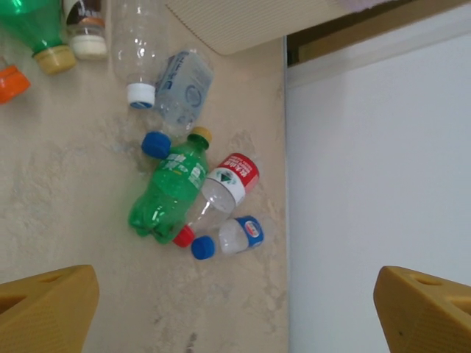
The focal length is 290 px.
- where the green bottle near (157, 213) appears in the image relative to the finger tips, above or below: Above.
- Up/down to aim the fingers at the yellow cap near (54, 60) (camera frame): Up.
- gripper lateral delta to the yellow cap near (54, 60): Left: 16 centimetres.
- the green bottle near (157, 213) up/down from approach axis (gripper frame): Down: 11 centimetres.
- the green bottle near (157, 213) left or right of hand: Left.
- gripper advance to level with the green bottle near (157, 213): 19 centimetres.
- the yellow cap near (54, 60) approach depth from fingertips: 20 centimetres.
